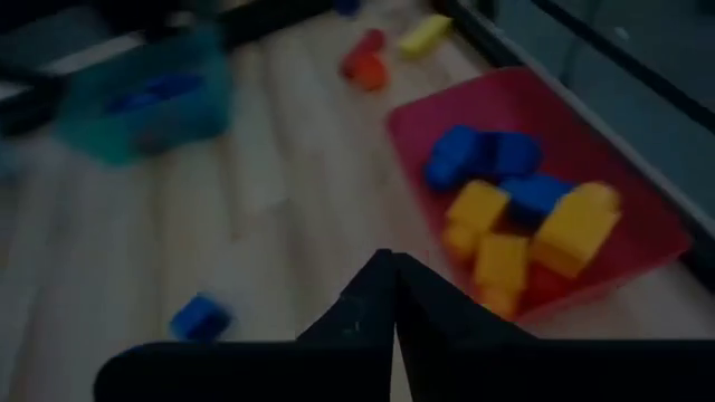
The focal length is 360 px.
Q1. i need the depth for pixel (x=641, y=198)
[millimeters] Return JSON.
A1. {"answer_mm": 217}

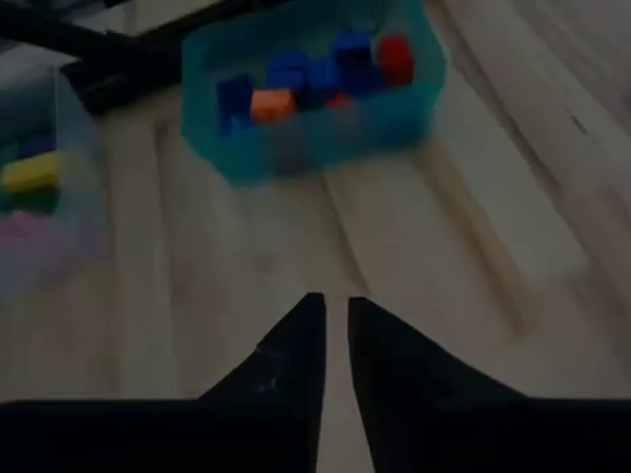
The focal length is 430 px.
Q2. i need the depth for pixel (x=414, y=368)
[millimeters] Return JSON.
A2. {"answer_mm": 68}

